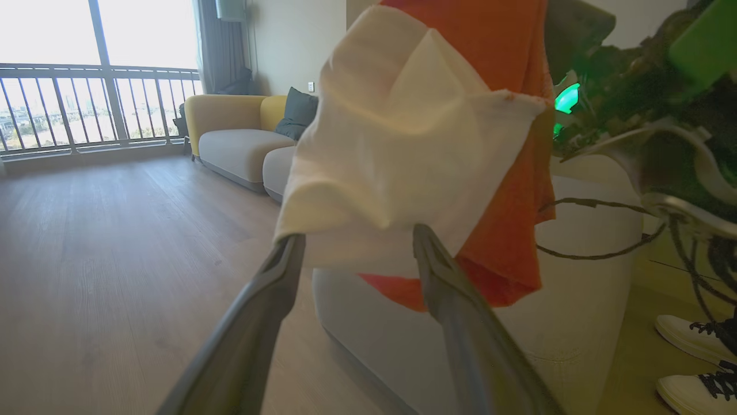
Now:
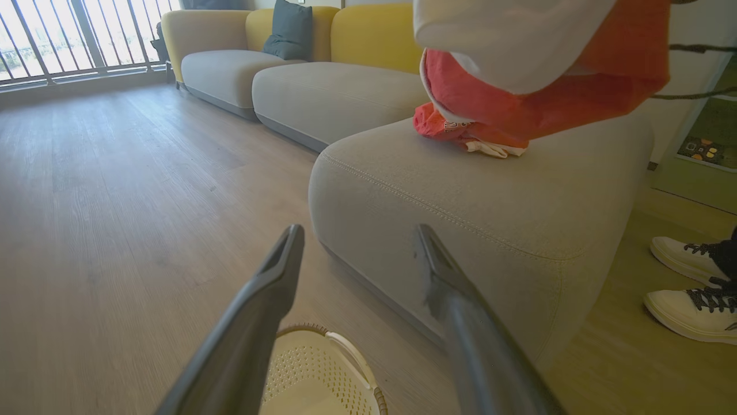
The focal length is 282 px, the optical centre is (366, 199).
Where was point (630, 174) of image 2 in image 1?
[620, 259]
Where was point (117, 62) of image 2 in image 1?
[139, 135]
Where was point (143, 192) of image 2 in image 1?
[149, 265]
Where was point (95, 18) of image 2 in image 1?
[125, 97]
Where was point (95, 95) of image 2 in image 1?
[114, 165]
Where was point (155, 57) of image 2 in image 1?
[175, 133]
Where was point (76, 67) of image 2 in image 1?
[100, 138]
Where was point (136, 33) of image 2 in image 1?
[160, 112]
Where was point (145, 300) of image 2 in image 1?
[140, 384]
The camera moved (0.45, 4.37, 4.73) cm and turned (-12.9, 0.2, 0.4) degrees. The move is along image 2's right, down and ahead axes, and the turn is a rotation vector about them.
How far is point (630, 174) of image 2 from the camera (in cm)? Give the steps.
Same point in image 1: (620, 259)
Lens distortion: too large to triangulate
Depth ≈ 56.3 cm
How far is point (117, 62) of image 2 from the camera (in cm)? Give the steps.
Same point in image 1: (139, 135)
Lens distortion: too large to triangulate
Depth ≈ 257.2 cm
